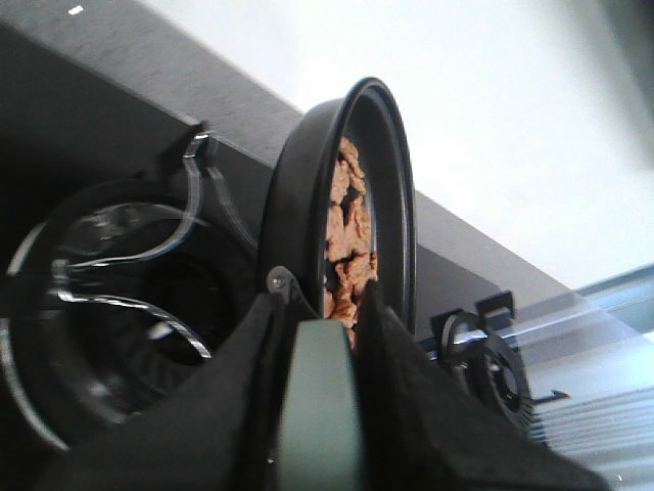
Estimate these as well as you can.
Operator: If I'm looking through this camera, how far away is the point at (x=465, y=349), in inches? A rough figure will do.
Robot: about 23 inches
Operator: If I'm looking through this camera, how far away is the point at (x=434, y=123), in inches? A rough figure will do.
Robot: about 23 inches
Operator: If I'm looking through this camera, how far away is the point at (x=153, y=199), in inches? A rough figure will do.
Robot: about 13 inches
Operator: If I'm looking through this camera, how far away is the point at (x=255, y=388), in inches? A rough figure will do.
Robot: about 3 inches
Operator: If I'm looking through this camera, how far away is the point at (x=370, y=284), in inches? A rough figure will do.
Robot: about 5 inches
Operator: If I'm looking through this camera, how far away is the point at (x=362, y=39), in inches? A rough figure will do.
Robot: about 18 inches
